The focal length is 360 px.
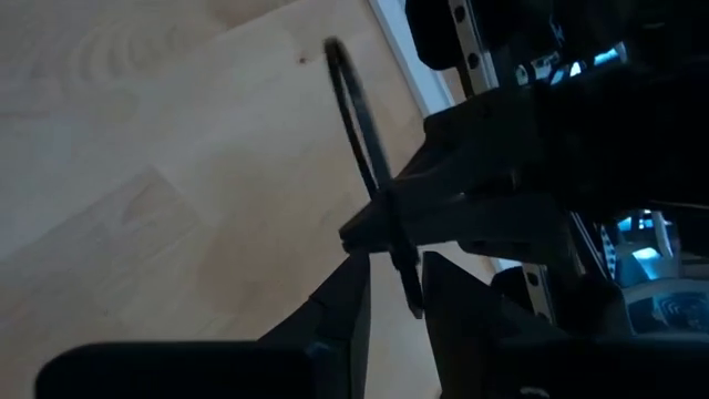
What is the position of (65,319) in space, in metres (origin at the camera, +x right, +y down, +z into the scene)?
(-0.121, 0.049, 0.150)

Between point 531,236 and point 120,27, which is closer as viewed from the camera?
point 531,236

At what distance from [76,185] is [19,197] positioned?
20 mm

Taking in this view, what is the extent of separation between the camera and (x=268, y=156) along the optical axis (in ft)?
0.76

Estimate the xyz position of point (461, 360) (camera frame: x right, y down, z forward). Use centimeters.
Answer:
(2.1, 3.1, 7.1)

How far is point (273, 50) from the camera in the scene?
250 millimetres

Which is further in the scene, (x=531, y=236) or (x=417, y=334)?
(x=417, y=334)

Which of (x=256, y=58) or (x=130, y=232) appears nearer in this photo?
(x=130, y=232)

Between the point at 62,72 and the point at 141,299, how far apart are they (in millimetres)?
113

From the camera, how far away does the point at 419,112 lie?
0.35 m

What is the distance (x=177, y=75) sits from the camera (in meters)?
0.20

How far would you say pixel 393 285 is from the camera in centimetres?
28.3

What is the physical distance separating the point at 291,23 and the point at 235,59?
6.3 cm

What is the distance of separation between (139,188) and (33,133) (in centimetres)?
4.6

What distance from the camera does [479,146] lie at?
142 millimetres

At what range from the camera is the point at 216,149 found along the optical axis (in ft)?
0.69

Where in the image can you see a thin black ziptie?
[357,115]

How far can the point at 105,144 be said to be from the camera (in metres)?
0.17
